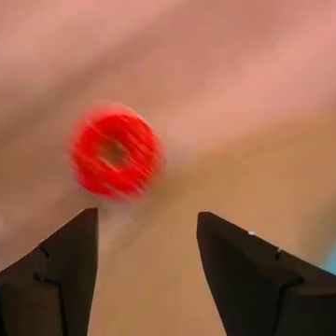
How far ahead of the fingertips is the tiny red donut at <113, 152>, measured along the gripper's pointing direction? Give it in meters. Still 0.078 m.
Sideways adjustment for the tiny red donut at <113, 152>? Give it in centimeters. Estimate: 1.7 cm to the left.
